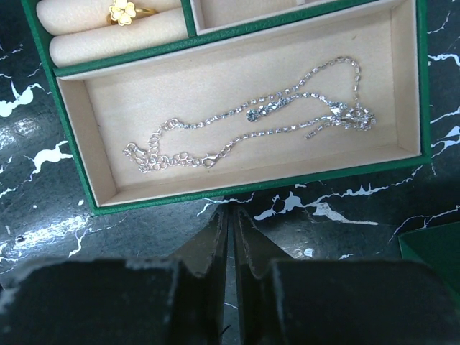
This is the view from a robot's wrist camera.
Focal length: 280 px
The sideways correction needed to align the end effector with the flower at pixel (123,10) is 41 mm left.
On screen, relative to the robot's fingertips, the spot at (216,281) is lower.
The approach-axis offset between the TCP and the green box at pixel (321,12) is 35 mm.
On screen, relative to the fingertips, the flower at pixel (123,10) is higher.
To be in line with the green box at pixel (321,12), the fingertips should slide 36 mm right.
